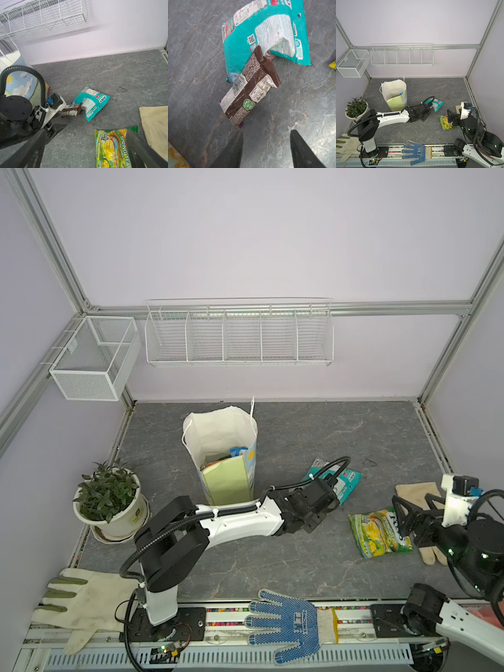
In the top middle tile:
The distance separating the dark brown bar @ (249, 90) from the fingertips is 2.3 inches.
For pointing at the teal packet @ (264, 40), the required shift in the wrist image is up.
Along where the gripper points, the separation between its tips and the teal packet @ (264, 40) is 3.3 inches.
